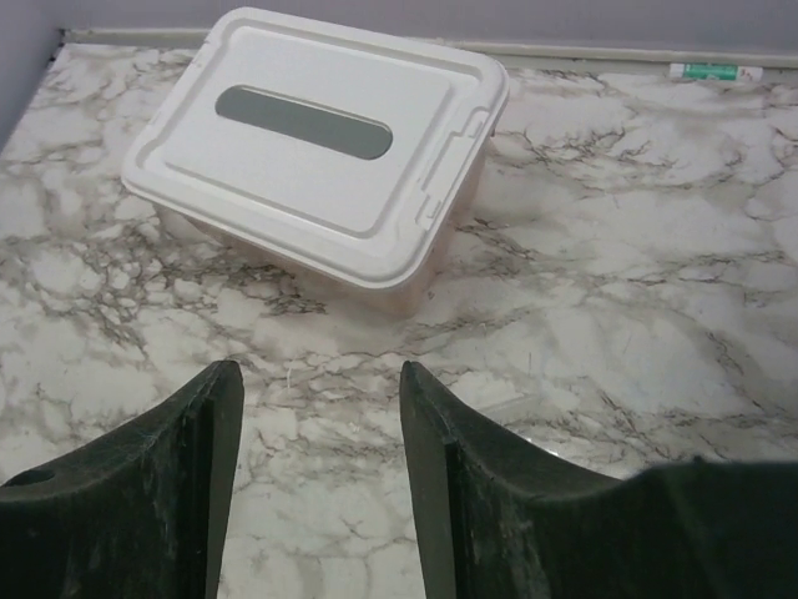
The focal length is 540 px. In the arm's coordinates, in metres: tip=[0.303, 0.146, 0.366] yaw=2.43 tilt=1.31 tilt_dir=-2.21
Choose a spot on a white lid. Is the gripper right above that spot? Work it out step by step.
White lid: at (329, 190)
Where the gripper would land: (433, 490)
Gap right in the picture ≈ -0.048 m
Gap up in the picture ≈ 0.201 m
Picture right, in the arm's axes = (cos(yaw), sin(yaw)) = (cos(2.43), sin(2.43)) = (-0.757, 0.653)
Picture up, in the arm's axes = (-sin(yaw), cos(yaw)) = (-0.653, -0.757)
Move = gap right × picture right + gap up × picture up = -0.048 × (-0.757, 0.653) + 0.201 × (-0.653, -0.757) = (-0.095, -0.184) m
Goal = tip + move = (0.303, 0.146) + (-0.095, -0.184) = (0.208, -0.038) m
Length of the move = √((-0.095)² + (-0.184)²) = 0.207 m
Lined up (within 0.02 m)? 0.207 ≥ 0.02, so no
